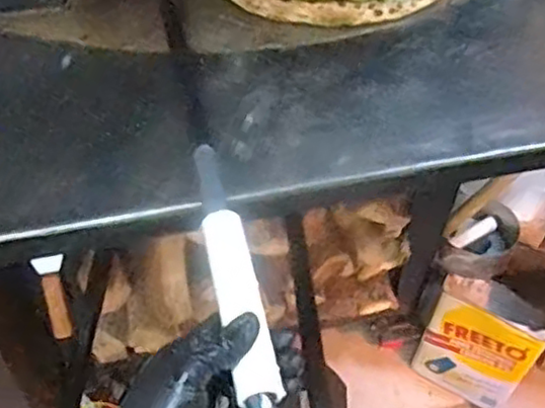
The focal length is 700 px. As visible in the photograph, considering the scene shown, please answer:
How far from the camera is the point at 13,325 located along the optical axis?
43.72 inches

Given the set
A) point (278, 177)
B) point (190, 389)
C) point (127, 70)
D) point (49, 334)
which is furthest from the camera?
point (49, 334)

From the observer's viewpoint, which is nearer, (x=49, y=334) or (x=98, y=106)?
(x=98, y=106)

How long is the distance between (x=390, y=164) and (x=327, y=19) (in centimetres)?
19.7

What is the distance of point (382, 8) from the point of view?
0.750m

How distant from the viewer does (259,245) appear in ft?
3.698

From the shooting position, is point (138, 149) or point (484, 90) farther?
point (484, 90)

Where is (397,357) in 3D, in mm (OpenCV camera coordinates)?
(314, 386, 1736)

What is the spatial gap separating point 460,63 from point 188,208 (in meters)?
0.330

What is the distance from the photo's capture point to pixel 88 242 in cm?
116.7

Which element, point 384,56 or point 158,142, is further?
point 384,56

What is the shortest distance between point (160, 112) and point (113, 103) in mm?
45

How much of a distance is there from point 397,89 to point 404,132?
2.26 inches

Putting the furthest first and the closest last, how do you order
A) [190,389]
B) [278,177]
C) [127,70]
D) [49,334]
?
1. [49,334]
2. [127,70]
3. [278,177]
4. [190,389]

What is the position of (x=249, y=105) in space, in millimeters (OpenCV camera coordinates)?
(-21, -92, 664)

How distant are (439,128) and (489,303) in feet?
3.729

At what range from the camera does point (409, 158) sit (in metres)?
0.638

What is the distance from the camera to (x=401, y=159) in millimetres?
636

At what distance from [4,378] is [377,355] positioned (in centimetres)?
94.7

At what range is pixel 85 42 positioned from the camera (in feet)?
2.361

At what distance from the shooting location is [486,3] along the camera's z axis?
793 millimetres

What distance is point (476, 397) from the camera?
1.627 metres

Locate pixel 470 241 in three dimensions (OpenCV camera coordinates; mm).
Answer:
(421, 80, 1480)
